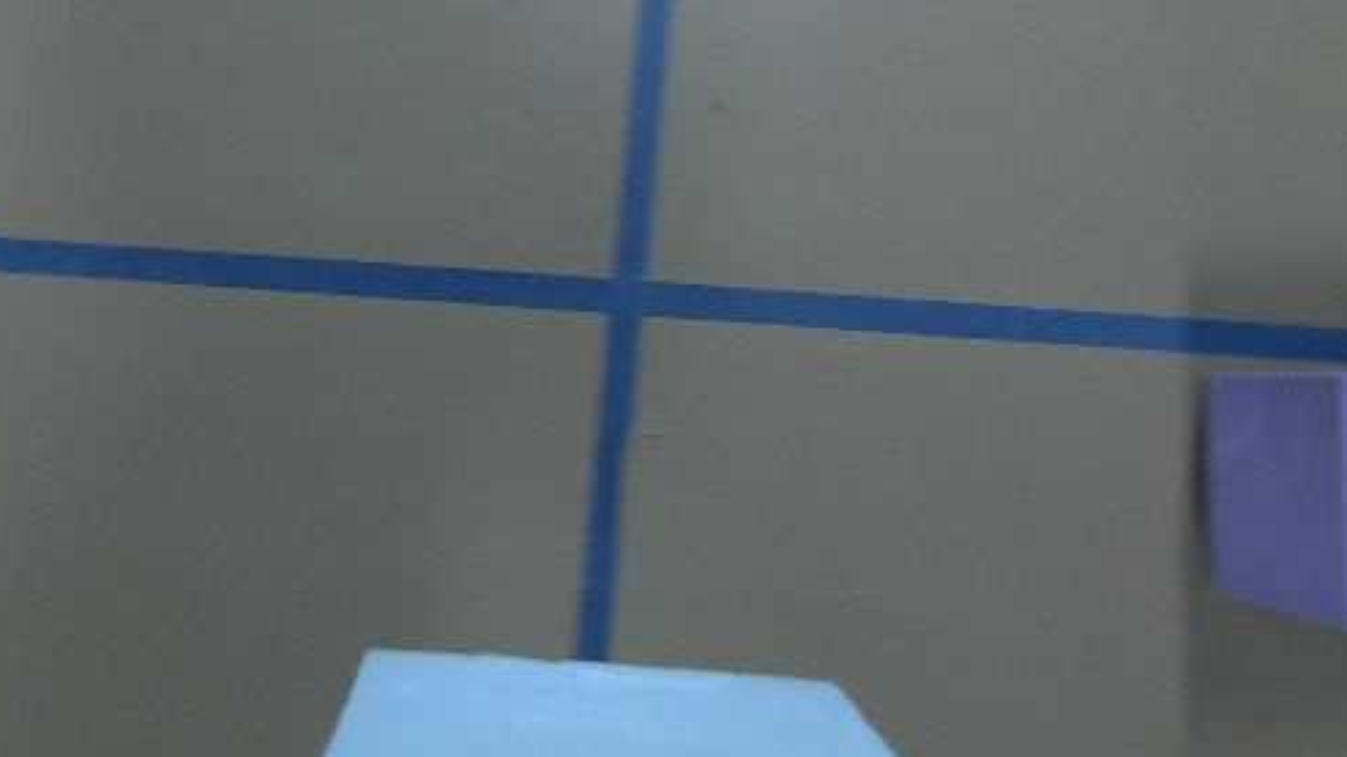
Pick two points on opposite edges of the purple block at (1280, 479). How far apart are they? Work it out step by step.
Physical size ~ 5.8 cm
Endpoints: (1280, 373), (1280, 613)
Size in the image = 613 - 373 = 240 px
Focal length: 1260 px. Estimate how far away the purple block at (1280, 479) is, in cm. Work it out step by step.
Distance from the camera = focal length * physical size / size in the image = 1260 * 5.8 / 240 = 30.4 cm
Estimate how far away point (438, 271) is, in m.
0.340
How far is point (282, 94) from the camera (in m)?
0.345
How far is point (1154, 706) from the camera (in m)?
0.329
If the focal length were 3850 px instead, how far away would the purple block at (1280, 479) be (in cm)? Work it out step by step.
Distance from the camera = focal length * physical size / size in the image = 3850 * 5.8 / 240 = 93.0 cm
